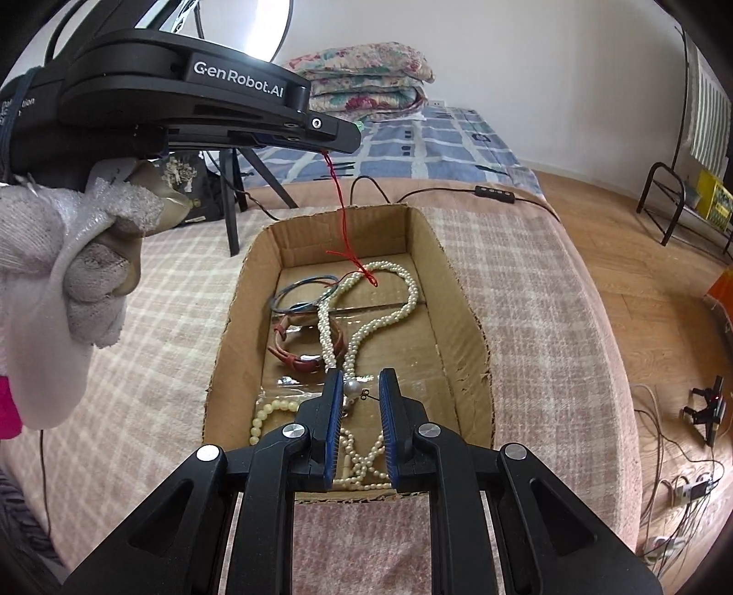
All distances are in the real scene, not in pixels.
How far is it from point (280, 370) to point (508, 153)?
76.1 cm

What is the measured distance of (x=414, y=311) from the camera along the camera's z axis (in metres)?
0.262

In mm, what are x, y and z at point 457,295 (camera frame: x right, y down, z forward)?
(71, -7, 198)

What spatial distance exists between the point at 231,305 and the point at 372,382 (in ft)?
0.419

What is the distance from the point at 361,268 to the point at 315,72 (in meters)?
0.908

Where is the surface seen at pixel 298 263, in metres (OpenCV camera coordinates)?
(-0.072, -0.047, 0.323)

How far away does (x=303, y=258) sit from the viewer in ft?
1.046

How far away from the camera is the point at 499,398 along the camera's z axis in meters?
0.196

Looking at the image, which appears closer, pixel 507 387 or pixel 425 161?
pixel 507 387

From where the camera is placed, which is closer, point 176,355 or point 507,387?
point 507,387

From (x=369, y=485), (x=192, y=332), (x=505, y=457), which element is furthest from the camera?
(x=192, y=332)

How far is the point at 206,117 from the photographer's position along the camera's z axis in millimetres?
69

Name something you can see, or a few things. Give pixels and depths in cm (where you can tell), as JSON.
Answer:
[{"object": "pearl rope necklace", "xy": [412, 293]}, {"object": "cream bead bracelet", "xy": [264, 414]}, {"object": "brown leather bracelet", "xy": [298, 362]}, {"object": "pearl earring", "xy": [352, 388], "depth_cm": 20.4}, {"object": "box", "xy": [464, 316], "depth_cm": 18.8}, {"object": "plaid bedspread", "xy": [527, 298], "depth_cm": 25.5}]

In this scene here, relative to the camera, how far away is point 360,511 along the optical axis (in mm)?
155

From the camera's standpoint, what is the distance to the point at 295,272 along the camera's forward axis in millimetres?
317

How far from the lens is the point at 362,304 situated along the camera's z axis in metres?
0.272

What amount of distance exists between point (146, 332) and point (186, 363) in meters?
0.103

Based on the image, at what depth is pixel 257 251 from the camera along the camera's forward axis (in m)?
0.270
